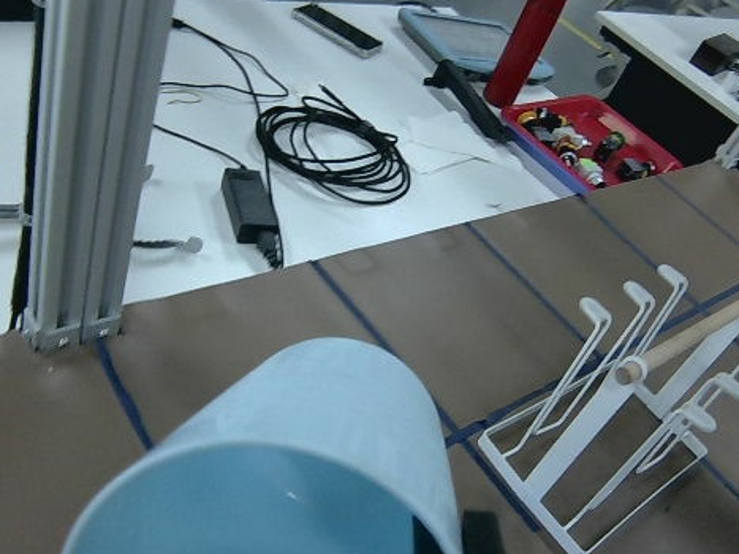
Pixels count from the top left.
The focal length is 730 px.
[INFO] the surface at (287,54) distance from lens: 123.5 centimetres.
[INFO] straight-line distance the surface at (56,22) to the surface at (173,426): 29.4 centimetres.
[INFO] camera-to-surface at (535,140) distance: 124.7 centimetres.
[INFO] camera-to-surface at (559,192) distance: 120.0 centimetres.
[INFO] camera range to the surface at (492,315): 79.0 centimetres.
